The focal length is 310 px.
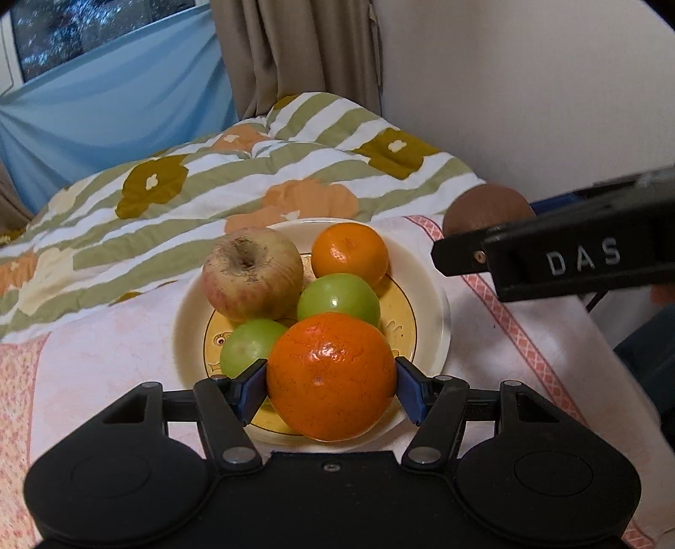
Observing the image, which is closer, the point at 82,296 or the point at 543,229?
the point at 543,229

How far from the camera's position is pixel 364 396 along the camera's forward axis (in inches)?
4.95

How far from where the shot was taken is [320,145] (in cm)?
75.3

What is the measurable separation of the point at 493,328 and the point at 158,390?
0.230 meters

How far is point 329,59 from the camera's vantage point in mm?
1026

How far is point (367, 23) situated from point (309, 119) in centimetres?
56.0

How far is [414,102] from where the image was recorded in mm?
1029

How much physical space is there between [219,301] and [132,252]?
1.897 feet

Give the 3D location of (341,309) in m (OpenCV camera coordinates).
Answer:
(0.006, 0.010, 0.185)

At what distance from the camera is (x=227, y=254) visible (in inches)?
8.03

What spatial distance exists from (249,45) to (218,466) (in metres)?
1.232

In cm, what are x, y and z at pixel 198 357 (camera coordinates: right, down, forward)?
(-9.9, 4.8, 21.5)

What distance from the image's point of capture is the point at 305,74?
97.4 centimetres

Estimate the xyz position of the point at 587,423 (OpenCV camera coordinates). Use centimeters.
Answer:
(19.0, 9.7, 16.1)

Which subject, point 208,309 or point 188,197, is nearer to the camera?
point 208,309

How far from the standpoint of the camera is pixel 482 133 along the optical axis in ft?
2.650

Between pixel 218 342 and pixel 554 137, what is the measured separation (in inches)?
33.26

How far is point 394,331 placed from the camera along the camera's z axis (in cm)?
22.6

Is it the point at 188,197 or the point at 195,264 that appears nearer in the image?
the point at 195,264

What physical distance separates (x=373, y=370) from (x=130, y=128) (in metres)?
1.467

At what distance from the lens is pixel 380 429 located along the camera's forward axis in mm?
153

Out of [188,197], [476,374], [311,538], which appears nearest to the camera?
[311,538]

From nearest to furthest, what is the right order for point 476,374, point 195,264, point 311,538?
point 311,538 → point 476,374 → point 195,264
